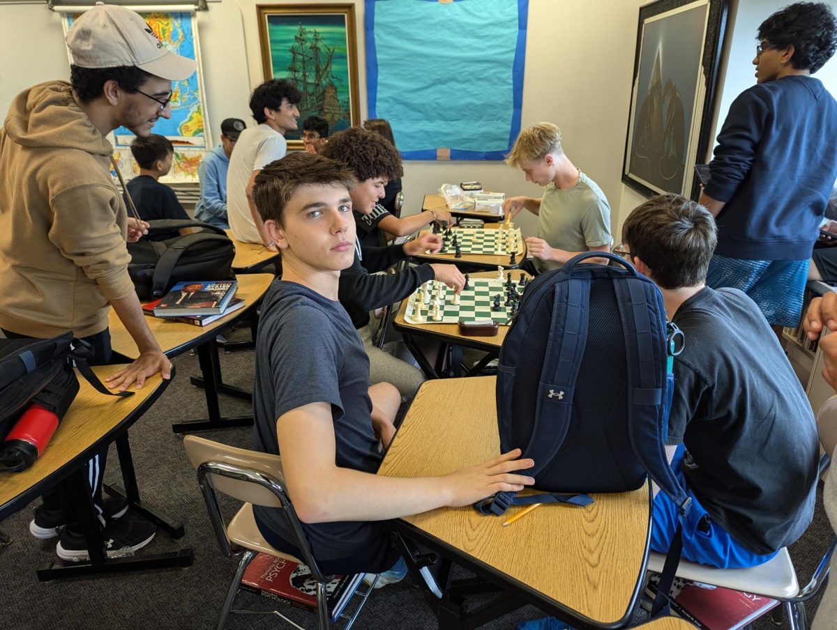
Depth difference? point x=54, y=314 vs. the boy wearing glasses @ x=724, y=403. (Unit: meters) Number only.
=> 0.39
i need the depth for the black backpack @ x=179, y=258
(Unit: meters) Number only.
=> 2.42
If I'm looking through this camera, how far away is the black sneaker @ x=113, y=539? (Unit: meters) Number only.
=> 2.26
Out of point x=755, y=6 and the navy backpack @ x=587, y=385, which is closer in?
=> navy backpack @ x=587, y=385
So how far away from us is point x=584, y=539 in this picture? (Unit: meters) Number only.
=> 1.31
Give the depth of point x=157, y=275 relative to the camera. (Unit: meters) Number only.
=> 2.38
